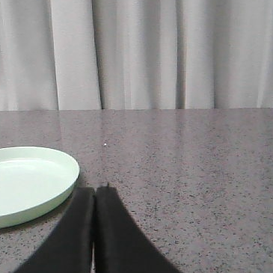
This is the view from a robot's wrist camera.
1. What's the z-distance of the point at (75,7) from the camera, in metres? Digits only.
0.741
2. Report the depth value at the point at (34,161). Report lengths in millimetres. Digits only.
508
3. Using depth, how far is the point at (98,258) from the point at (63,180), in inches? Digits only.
14.5
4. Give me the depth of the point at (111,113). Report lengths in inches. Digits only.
30.8
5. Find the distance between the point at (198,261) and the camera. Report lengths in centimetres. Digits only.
32.2
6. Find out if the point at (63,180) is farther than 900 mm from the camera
nope
